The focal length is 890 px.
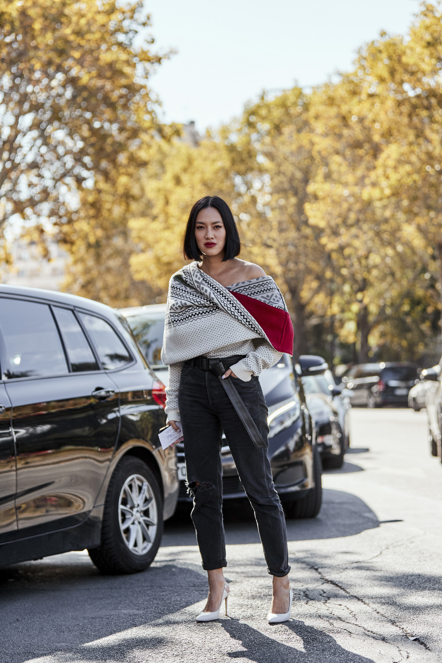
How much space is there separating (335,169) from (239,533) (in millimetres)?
24303

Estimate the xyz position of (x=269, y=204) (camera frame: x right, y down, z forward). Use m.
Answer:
(1.94, -5.10, 36.07)

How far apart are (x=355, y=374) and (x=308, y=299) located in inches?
200

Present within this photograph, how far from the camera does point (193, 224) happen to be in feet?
13.8

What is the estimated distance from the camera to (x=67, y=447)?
16.1 ft

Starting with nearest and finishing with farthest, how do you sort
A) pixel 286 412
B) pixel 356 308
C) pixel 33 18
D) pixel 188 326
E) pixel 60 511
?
pixel 188 326 → pixel 60 511 → pixel 286 412 → pixel 33 18 → pixel 356 308

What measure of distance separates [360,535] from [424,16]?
19.0 metres

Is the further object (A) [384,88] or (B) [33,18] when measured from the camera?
(A) [384,88]

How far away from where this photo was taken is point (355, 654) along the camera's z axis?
3.59 m

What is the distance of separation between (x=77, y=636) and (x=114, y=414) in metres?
1.59

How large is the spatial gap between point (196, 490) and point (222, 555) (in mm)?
325

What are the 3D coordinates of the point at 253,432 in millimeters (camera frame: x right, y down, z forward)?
(142, 448, 3971)

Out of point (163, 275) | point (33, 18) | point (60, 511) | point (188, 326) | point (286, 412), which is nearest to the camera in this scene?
point (188, 326)

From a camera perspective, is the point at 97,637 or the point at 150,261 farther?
the point at 150,261

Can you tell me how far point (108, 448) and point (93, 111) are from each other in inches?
591

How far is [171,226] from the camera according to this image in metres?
40.2

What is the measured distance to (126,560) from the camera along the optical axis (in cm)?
536

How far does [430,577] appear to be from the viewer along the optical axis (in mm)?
5042

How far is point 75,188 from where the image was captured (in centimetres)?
2075

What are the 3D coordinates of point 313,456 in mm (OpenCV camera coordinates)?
(764, 1034, 7422)

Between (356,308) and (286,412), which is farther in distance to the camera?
(356,308)

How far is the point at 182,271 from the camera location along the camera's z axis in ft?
13.8

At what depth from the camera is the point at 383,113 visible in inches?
957
